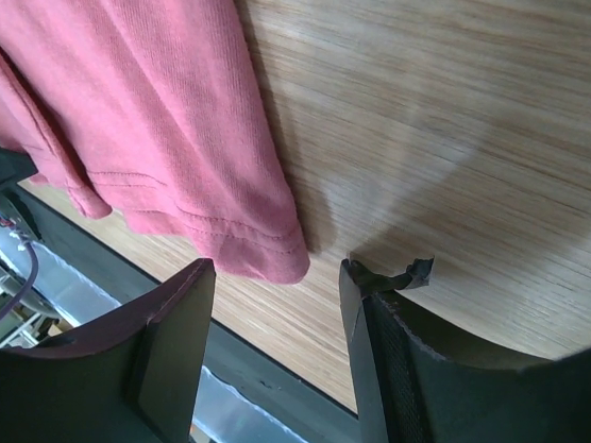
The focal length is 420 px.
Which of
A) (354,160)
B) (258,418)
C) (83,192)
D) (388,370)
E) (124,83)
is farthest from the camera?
(258,418)

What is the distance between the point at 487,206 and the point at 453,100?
0.03 m

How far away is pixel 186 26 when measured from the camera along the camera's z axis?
103 mm

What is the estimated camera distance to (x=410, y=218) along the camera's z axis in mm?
118

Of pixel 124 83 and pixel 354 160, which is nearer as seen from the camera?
pixel 354 160

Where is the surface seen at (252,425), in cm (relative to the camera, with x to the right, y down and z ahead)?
(-4.5, 21.4, 43.5)

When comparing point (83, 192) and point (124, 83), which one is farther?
point (83, 192)

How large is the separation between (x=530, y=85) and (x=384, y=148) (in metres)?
0.04

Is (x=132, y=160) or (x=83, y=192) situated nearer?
(x=132, y=160)

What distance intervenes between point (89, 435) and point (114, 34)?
11.7cm

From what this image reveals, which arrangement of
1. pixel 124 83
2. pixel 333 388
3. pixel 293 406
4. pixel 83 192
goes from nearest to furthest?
1. pixel 124 83
2. pixel 83 192
3. pixel 333 388
4. pixel 293 406

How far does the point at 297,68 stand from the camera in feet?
0.35

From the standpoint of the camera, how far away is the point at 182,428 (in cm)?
10.6

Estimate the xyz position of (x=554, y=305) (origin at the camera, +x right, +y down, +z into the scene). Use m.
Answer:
(0.067, 0.022, 0.109)

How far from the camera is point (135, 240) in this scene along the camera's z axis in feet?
0.91

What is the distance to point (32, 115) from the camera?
0.18m

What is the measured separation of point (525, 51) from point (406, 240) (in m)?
0.06

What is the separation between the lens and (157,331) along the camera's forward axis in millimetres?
82

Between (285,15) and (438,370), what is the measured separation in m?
0.08

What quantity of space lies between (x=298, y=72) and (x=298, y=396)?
0.24 metres

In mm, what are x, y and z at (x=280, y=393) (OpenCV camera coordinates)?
(-11, 125, 303)

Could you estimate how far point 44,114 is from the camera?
0.19 meters

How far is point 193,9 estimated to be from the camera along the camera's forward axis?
9.9 centimetres
